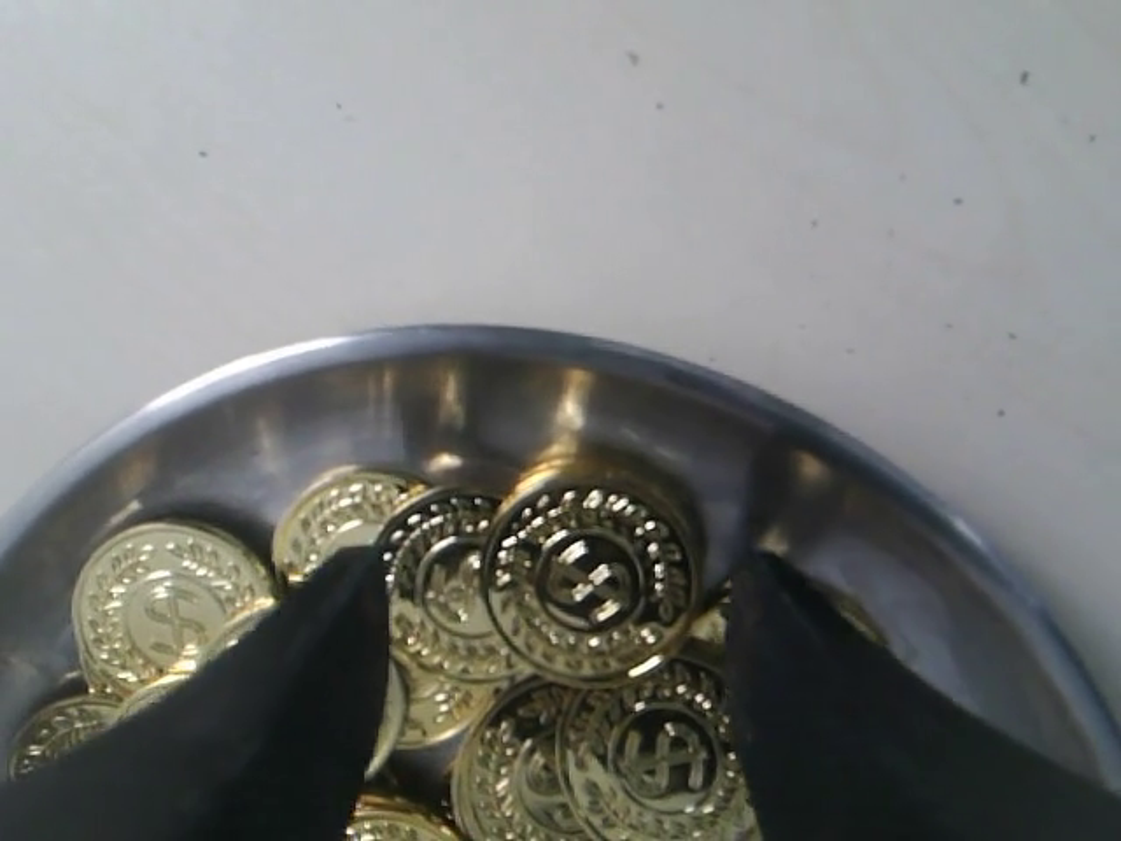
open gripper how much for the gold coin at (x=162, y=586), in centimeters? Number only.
2.3
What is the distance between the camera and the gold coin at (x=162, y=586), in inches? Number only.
5.5
